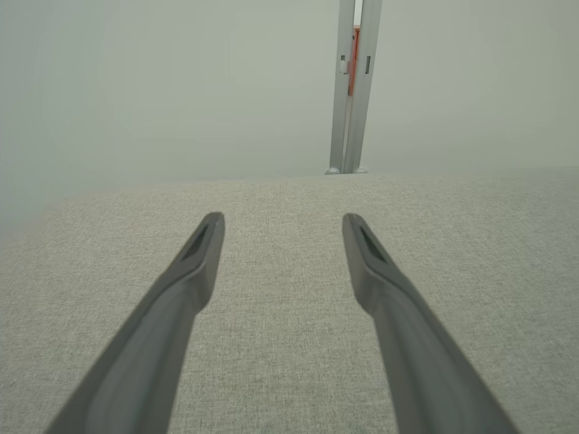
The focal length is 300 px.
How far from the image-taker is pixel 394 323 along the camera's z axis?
2.75 inches

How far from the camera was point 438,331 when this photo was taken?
0.215 feet

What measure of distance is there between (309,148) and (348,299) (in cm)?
54.3

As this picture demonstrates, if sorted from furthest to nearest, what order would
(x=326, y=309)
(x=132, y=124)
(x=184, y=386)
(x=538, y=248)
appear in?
(x=132, y=124) > (x=538, y=248) > (x=326, y=309) > (x=184, y=386)

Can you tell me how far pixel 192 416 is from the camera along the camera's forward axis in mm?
171

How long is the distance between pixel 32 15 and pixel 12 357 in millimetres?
670

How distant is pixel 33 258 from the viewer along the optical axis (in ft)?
0.946

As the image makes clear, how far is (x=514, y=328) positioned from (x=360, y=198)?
19.8cm

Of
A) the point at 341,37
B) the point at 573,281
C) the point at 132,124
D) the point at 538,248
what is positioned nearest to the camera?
the point at 573,281

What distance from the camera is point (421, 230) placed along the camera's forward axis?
31.0 cm

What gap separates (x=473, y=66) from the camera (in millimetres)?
635

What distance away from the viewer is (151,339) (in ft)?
0.196

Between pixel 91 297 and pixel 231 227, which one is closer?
pixel 91 297

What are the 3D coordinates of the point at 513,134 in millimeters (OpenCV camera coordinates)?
(552, -205, 730)

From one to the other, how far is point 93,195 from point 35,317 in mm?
227

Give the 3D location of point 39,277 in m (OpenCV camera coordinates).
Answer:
(-0.236, 0.058, 0.263)

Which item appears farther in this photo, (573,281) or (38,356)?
(573,281)

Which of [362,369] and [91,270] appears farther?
[91,270]

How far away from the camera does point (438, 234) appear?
0.303 m

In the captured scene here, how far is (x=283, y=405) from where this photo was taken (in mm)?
177

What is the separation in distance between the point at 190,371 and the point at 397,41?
682 millimetres

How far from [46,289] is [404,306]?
30.6cm

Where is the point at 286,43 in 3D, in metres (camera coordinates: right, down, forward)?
(-0.006, -0.361, 0.593)
